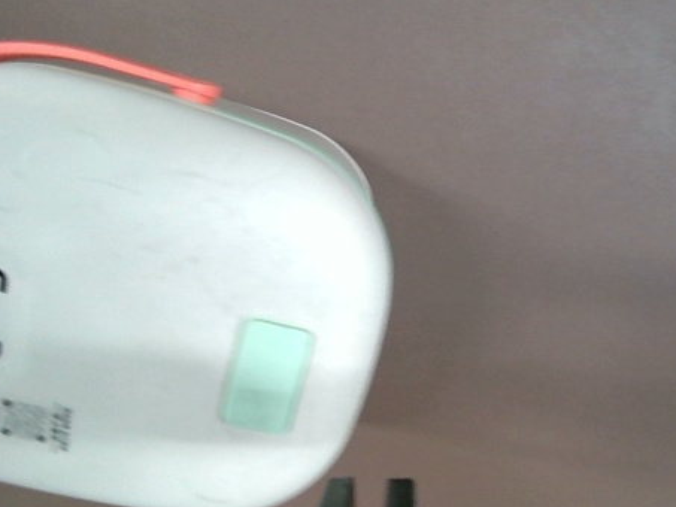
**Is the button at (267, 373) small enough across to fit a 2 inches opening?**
yes

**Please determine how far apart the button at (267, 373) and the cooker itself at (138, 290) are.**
roughly 2.1 inches

